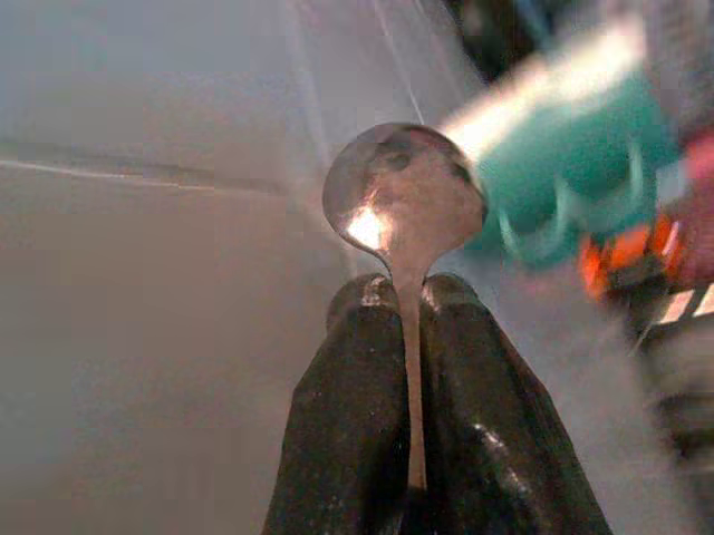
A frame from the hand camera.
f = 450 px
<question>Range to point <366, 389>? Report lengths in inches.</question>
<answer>roughly 2.4 inches</answer>
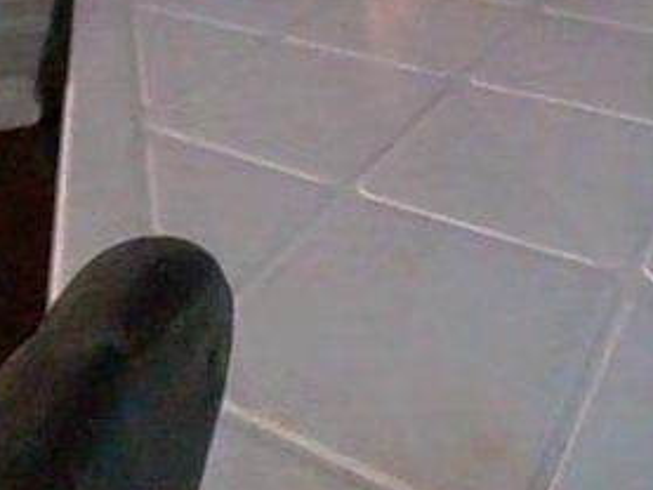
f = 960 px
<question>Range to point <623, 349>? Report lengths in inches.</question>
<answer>roughly 9.7 inches</answer>
